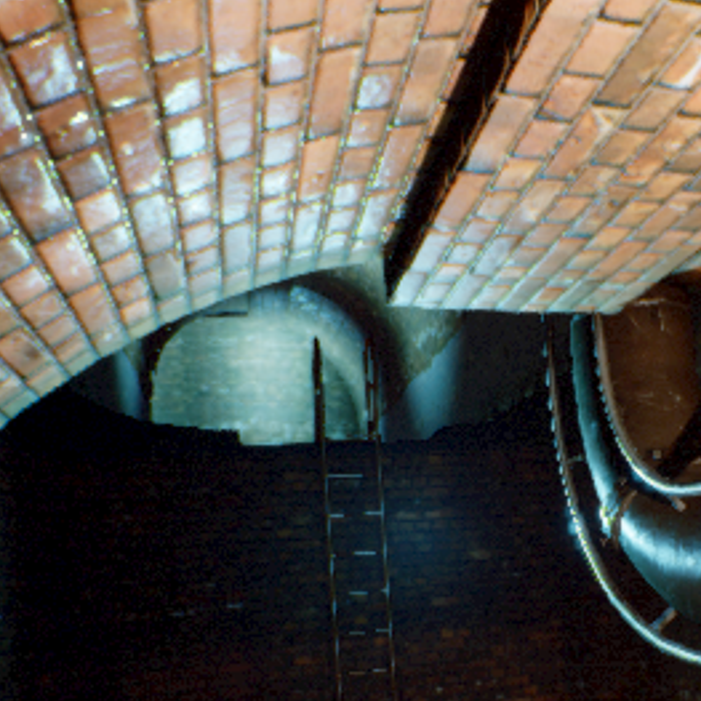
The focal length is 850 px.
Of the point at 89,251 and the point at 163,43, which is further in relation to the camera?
the point at 89,251

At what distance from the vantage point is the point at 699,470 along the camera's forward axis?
8.72 feet

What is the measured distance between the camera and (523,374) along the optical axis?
9726 mm

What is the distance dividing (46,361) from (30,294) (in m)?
0.41

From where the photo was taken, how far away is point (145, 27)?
1412 mm

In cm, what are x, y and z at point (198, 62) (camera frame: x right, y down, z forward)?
(-21, -43, 155)

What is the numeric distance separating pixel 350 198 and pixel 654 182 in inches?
29.5

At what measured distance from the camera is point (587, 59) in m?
1.56

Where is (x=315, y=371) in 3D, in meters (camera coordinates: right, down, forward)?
(-0.24, 0.22, 7.47)

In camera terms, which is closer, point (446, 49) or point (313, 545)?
point (446, 49)

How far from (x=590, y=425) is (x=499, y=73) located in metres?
1.72

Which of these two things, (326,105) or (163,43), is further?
(326,105)

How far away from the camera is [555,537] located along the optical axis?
23.7 ft

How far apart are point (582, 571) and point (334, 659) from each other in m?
2.25

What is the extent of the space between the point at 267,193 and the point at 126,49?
2.29 ft

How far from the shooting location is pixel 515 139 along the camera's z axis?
183cm

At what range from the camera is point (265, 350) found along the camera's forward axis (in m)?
21.9

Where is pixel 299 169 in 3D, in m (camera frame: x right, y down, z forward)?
(-0.09, -0.37, 2.06)

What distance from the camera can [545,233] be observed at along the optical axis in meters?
2.29

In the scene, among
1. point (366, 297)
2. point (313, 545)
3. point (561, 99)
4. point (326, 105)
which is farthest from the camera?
point (366, 297)

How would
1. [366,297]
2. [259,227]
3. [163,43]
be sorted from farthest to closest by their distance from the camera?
1. [366,297]
2. [259,227]
3. [163,43]

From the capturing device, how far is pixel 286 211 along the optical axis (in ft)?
7.40

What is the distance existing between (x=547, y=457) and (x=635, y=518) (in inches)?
189
